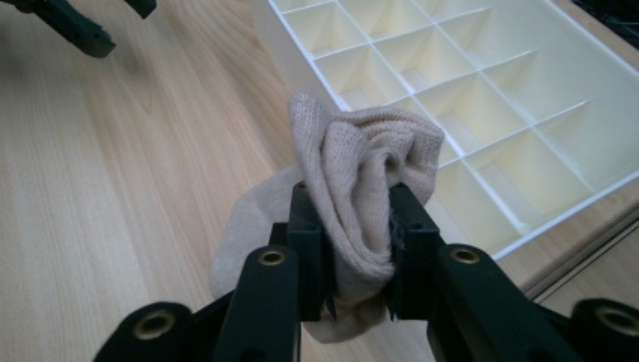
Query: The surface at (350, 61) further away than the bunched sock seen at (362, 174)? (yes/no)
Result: yes
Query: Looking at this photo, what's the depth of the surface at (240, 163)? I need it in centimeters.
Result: about 25.2 centimeters
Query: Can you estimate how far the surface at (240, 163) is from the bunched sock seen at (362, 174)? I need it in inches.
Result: about 7.1 inches
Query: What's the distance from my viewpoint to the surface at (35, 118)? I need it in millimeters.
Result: about 259 millimeters
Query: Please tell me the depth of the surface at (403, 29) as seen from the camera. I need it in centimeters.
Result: about 30.9 centimeters
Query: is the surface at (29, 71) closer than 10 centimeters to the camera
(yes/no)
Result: no
